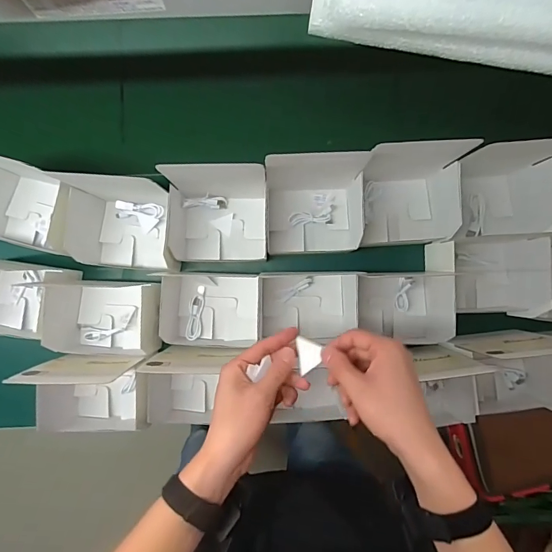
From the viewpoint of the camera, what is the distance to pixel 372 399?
0.379 metres

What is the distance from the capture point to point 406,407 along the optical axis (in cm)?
37.0

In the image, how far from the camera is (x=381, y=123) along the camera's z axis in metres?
0.863

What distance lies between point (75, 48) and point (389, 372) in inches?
31.73

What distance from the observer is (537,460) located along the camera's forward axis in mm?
952

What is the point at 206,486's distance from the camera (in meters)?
0.370

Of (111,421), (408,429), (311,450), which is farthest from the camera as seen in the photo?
(311,450)

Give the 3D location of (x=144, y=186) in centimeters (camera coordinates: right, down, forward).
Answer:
(-23.9, -16.1, 71.4)

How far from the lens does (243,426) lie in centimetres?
39.0

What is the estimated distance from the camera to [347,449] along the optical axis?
76.3cm

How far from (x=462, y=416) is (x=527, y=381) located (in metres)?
0.167

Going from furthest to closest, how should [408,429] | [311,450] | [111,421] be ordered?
[311,450] > [111,421] > [408,429]

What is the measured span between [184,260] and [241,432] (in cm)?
38.1

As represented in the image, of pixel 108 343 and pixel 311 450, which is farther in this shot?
pixel 311 450

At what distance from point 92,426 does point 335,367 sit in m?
0.476

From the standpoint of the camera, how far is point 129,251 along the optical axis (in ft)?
2.261

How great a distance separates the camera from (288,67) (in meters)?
0.820

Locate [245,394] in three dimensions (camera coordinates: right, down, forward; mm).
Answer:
(-32, 123, 410)

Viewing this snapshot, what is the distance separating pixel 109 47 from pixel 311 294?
1.995 ft

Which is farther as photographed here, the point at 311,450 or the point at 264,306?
the point at 311,450

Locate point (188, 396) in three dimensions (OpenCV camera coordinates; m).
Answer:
(-0.153, 0.211, 0.687)

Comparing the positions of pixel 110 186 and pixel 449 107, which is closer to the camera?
pixel 110 186

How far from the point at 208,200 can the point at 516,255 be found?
1.778ft
